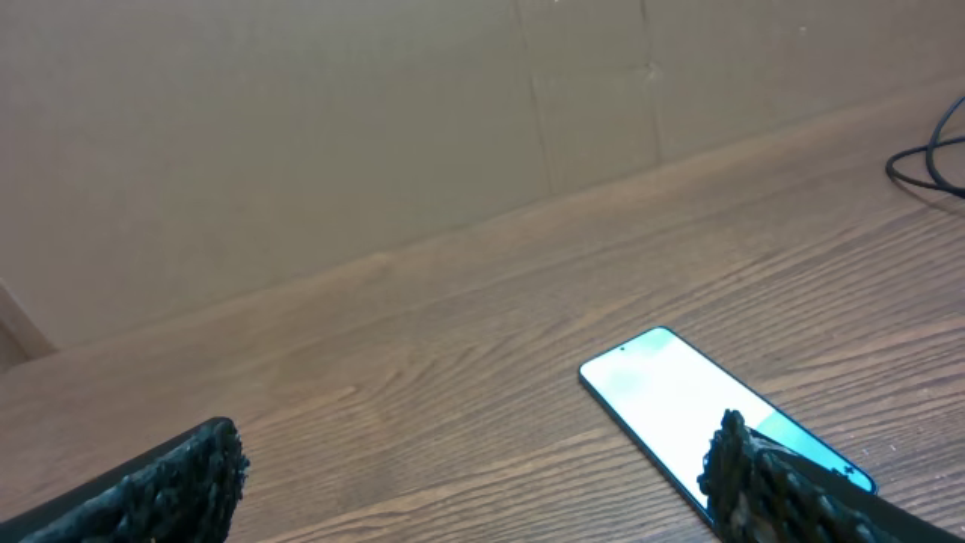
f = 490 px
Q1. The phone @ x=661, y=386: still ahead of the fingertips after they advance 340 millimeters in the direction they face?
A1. No.

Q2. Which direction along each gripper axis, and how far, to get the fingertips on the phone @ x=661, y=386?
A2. Right by 0.113 meters, down by 0.130 meters and forward by 0.177 meters.

